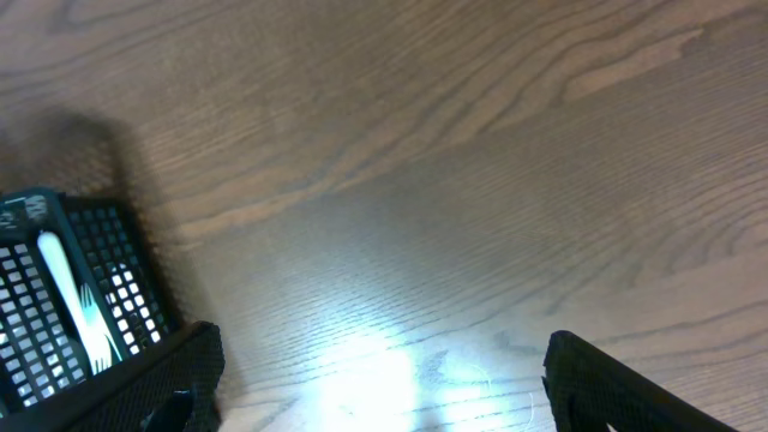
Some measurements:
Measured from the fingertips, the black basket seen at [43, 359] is 428 millimetres away.
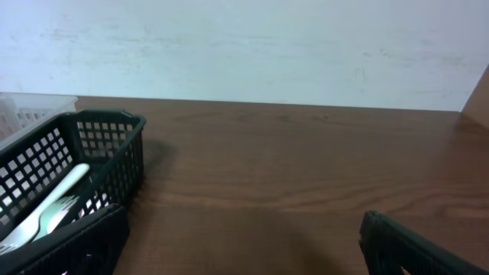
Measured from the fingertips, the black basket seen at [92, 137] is 360 millimetres away.
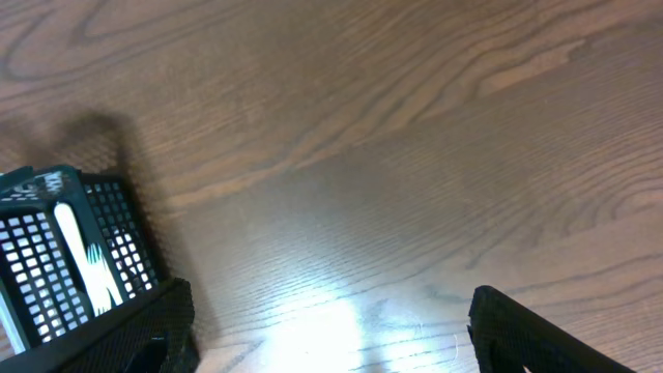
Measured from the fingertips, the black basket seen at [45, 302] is 438 millimetres away.
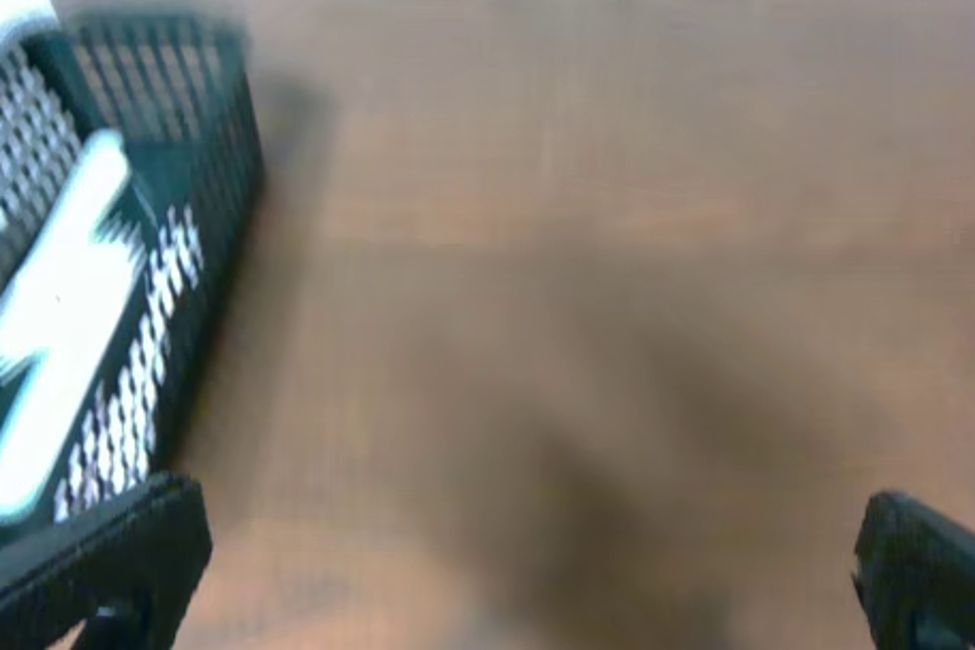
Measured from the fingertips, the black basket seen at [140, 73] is 396 millimetres away.
